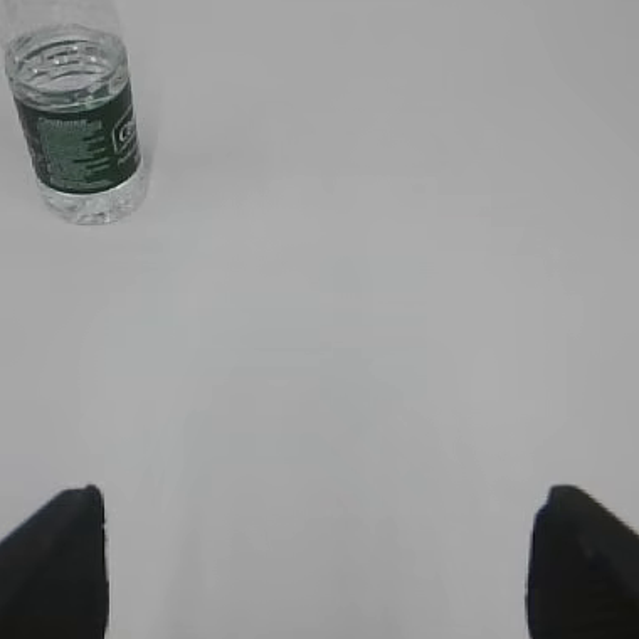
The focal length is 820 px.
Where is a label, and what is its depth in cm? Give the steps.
Pixel: (86, 153)
Edges: (29, 150), (136, 135)
Apparent size = sqrt((136 - 29)**2 + (150 - 135)**2) = 108 px
Physical size ~ 5.6 cm
Depth = focal length * physical size / apparent size = 820 * 5.6 / 108 = 42.5 cm
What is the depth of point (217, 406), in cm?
40.0
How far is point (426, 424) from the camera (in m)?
0.400
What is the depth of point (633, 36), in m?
0.633
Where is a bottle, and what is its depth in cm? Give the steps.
Pixel: (59, 32)
Edges: (15, 104), (128, 82)
Apparent size = sqrt((128 - 15)**2 + (104 - 82)**2) = 115 px
Physical size ~ 5.7 cm
Depth = focal length * physical size / apparent size = 820 * 5.7 / 115 = 40.6 cm
